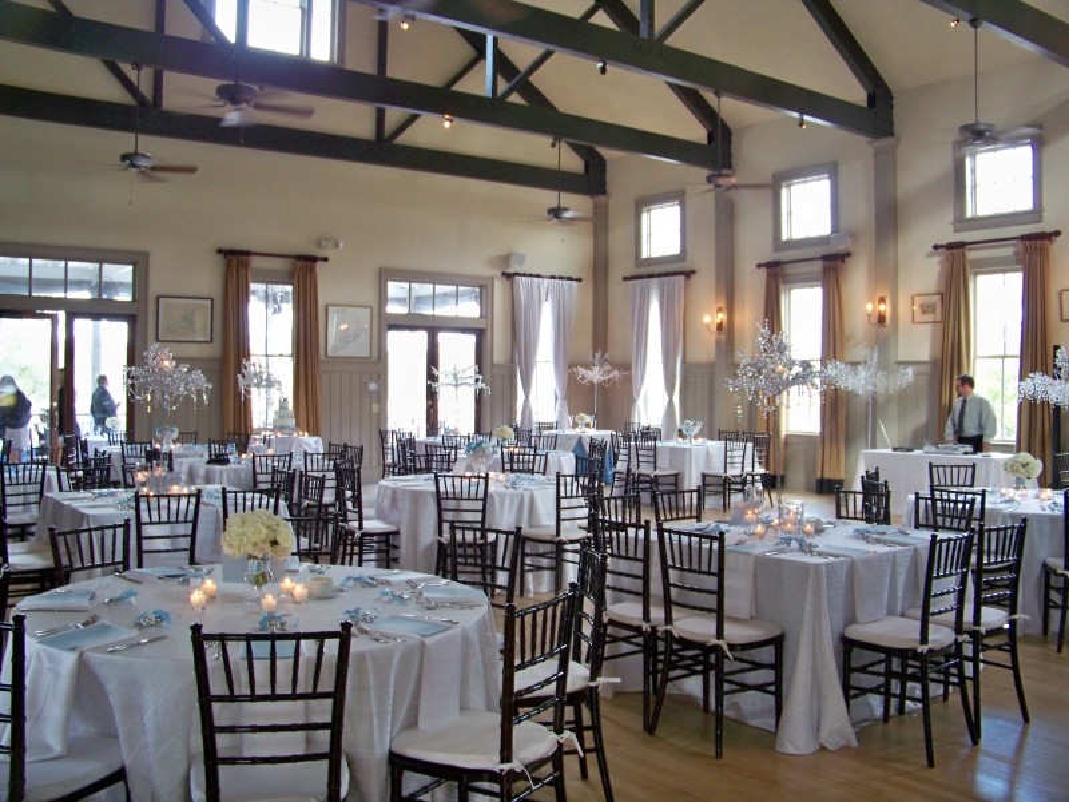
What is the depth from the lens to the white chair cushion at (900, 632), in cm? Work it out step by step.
Edges: (847, 627), (956, 640)
Actual span across the line of sight ~ 46.7 cm
Span in pixels = sqrt((956 - 847)**2 + (640 - 627)**2) = 110 px
Focal length ~ 1020 px
Distance from the camera = focal length * actual span / span in pixels = 1020 * 46.7 / 110 = 433.0 cm
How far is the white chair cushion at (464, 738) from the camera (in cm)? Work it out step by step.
Edges: (394, 738), (558, 746)
Actual span across the line of sight ~ 48.4 cm
Span in pixels = sqrt((558 - 394)**2 + (746 - 738)**2) = 164 px
Distance from the camera = focal length * actual span / span in pixels = 1020 * 48.4 / 164 = 301.0 cm
